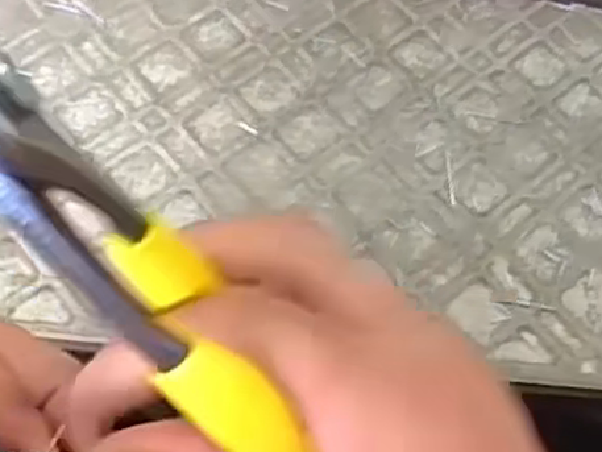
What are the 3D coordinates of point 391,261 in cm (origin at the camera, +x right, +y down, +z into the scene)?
(2.8, 1.1, 29.4)

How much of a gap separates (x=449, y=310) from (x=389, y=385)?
0.12m

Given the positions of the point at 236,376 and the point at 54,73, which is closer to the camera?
the point at 236,376

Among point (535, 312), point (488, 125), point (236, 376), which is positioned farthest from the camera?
point (488, 125)

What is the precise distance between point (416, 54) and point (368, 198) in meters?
0.06

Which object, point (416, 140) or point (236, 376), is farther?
point (416, 140)

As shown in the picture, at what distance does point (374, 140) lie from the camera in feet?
1.02

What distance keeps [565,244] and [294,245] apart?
0.13m

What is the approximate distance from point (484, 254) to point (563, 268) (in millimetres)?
25

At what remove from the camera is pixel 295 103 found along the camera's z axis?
0.32 metres

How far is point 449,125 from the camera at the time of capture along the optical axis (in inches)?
12.42

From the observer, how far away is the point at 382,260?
294mm

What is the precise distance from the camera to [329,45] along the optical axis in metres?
0.33

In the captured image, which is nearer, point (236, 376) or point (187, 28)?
point (236, 376)

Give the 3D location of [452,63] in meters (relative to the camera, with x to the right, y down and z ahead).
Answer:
(0.053, -0.056, 0.327)

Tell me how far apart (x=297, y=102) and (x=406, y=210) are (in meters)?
0.05

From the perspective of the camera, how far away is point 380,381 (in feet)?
0.55

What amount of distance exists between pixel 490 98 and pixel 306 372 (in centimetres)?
17.8

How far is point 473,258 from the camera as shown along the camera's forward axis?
0.964 ft

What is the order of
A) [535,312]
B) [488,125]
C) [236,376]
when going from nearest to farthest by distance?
[236,376] → [535,312] → [488,125]

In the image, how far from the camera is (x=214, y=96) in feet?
1.05

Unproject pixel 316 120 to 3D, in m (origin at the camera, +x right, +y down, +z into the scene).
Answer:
(0.005, -0.035, 0.316)

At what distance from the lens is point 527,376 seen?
276 mm
